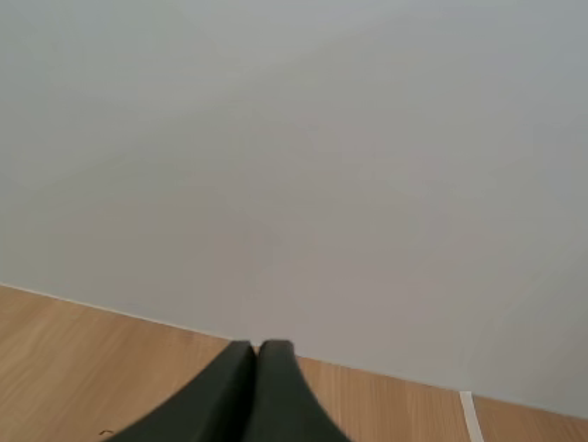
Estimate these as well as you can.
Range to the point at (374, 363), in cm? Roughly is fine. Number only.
53
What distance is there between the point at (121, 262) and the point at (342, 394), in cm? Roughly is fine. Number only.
24
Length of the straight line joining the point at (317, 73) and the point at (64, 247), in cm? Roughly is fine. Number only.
29
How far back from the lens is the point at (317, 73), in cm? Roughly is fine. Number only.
43
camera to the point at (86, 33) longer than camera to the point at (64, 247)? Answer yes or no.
no
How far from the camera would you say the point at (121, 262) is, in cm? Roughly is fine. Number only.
52
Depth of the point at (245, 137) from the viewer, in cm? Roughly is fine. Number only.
46
